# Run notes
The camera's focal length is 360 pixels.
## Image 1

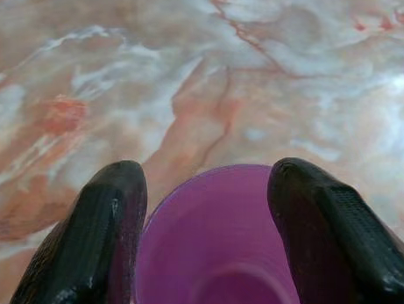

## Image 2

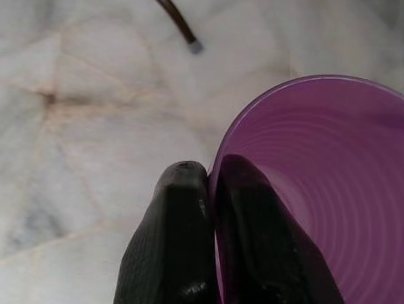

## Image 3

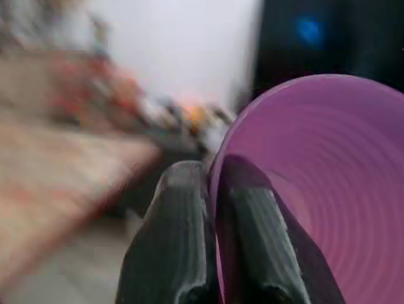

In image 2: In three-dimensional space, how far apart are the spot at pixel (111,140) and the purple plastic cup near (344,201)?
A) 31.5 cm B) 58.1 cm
B

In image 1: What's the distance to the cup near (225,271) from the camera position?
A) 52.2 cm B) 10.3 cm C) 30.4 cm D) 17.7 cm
D

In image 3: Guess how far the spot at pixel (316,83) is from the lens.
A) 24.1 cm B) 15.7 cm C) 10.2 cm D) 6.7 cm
C

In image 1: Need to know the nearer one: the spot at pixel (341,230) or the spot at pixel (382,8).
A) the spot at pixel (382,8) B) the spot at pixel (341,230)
B

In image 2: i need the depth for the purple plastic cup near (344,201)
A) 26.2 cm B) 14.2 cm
B

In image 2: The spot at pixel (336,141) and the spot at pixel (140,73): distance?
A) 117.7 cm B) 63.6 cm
B

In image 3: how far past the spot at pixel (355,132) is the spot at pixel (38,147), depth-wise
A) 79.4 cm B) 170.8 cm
A

